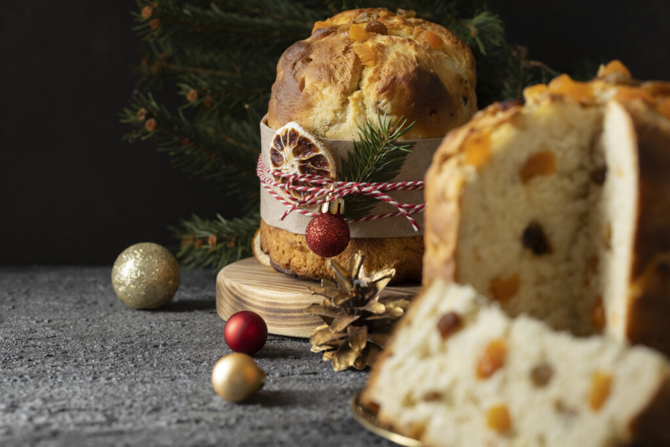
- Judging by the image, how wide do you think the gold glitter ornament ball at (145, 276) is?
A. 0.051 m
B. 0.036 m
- A. 0.051 m
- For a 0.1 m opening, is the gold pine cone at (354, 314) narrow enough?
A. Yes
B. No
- A. Yes
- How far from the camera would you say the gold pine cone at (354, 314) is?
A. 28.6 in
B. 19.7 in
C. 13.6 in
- A. 28.6 in
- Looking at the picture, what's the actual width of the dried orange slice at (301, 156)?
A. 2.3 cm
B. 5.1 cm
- B. 5.1 cm
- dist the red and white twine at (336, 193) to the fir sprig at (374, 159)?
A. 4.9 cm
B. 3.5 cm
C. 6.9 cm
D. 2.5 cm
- B. 3.5 cm
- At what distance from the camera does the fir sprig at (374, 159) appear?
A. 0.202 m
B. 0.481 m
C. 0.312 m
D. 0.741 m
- D. 0.741 m
